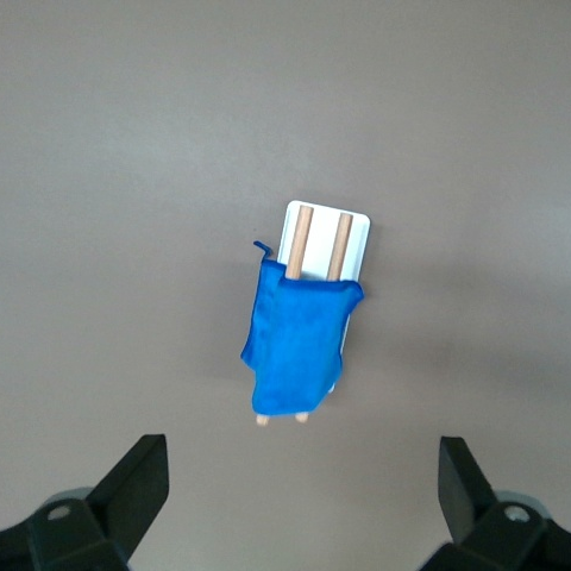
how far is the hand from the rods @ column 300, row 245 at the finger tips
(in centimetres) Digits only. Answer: 32.5
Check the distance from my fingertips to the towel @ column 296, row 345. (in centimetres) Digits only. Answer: 33.1
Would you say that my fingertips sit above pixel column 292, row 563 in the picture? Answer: yes
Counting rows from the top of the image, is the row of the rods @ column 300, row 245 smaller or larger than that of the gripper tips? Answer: smaller
